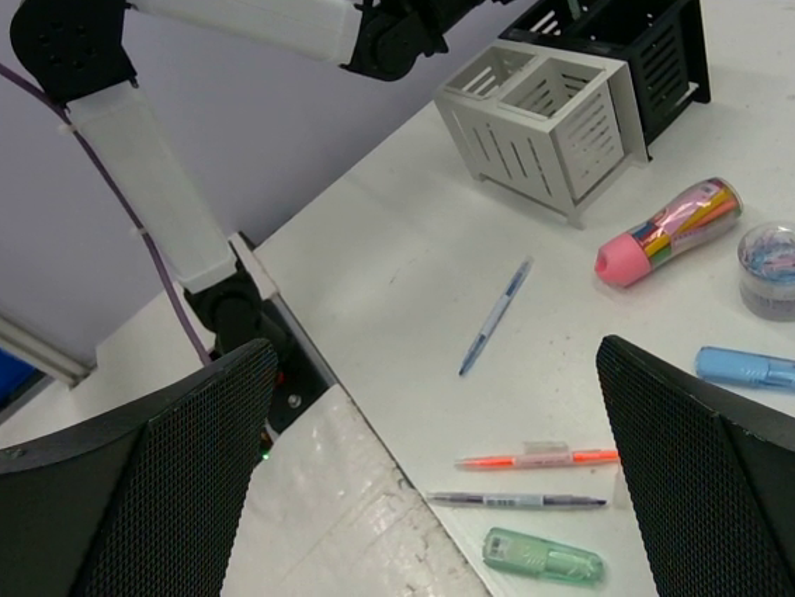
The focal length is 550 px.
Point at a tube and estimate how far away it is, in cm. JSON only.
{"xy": [669, 233], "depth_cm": 47.6}
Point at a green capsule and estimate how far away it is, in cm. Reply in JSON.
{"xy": [542, 559], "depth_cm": 38.1}
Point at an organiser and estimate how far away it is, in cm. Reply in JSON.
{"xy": [542, 118], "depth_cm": 49.6}
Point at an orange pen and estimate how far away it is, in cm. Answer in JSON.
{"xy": [535, 457], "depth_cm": 43.3}
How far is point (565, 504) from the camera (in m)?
0.405
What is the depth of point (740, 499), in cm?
7.8
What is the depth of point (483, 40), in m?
0.931
